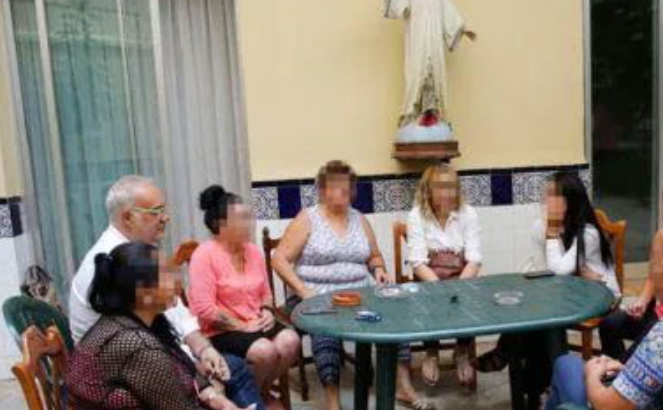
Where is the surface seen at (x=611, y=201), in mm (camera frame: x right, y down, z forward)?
(1697, -24, 4541)

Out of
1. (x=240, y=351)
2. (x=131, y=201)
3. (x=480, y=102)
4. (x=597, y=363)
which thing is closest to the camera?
(x=597, y=363)

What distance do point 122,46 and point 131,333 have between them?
2.76m

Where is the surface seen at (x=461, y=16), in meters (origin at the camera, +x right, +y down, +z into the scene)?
(0.69, -0.99, 4.06)

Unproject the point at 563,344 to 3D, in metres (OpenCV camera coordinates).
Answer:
(0.85, 0.51, 2.73)

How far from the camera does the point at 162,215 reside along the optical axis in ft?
8.72

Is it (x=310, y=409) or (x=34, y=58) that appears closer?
(x=310, y=409)

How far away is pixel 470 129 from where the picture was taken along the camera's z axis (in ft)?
13.6

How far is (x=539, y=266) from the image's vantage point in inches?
131

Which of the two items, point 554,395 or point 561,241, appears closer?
point 554,395

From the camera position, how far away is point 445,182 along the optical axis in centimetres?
344

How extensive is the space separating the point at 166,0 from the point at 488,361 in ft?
8.39

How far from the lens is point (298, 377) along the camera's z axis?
3.88 m

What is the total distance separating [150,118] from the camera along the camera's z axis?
4.36 m

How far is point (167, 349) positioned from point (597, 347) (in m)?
2.45

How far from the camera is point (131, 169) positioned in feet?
14.4

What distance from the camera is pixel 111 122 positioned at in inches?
172

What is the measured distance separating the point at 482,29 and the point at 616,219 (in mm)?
1434

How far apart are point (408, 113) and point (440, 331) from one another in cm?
179

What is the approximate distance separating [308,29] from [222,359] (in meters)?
2.03

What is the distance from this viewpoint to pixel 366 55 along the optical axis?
409cm

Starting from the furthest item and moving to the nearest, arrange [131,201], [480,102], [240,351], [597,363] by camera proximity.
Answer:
[480,102] → [240,351] → [131,201] → [597,363]
